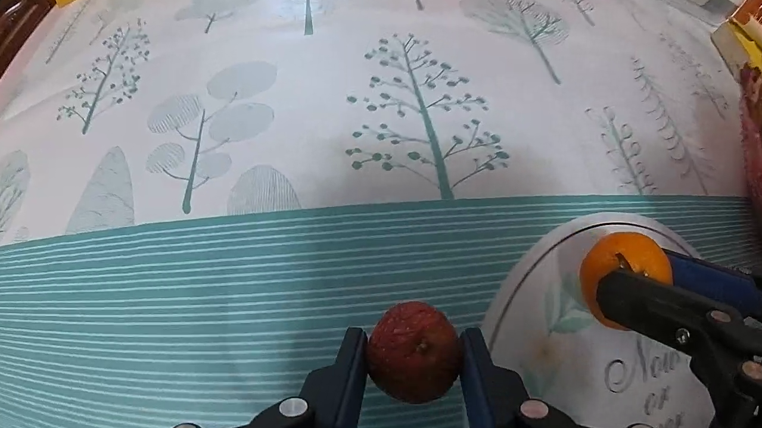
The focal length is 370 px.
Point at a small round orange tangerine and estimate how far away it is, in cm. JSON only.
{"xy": [633, 250], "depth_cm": 11.6}
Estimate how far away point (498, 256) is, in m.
0.164
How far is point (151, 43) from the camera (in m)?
0.194
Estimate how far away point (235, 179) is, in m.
0.162
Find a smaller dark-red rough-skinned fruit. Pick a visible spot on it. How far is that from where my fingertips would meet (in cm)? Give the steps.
Where the fingertips would meet: at (406, 342), depth ≈ 13.1 cm
Smaller dark-red rough-skinned fruit: at (414, 353), depth ≈ 10.4 cm
Ahead = object depth - fingertip depth = 10.4 - 13.1 = -2.7 cm
Right of the fingertips ≈ 0.2 cm
Down from the fingertips ≈ -0.4 cm
Straight-line distance = √(ahead² + right² + down²) = √((-2.7)² + 0.2² + (-0.4)²) = 2.7 cm
